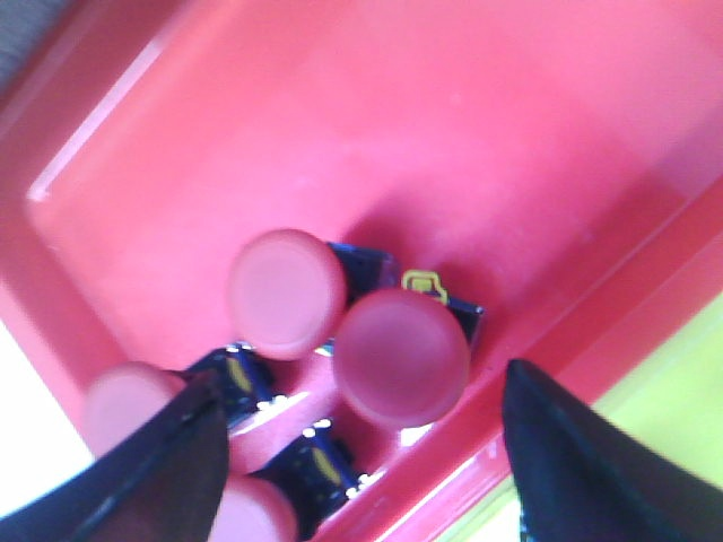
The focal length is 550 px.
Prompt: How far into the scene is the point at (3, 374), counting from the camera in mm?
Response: 267 millimeters

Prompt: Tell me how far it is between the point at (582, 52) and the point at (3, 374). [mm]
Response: 291 millimeters

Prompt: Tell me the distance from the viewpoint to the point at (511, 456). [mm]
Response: 110 millimeters

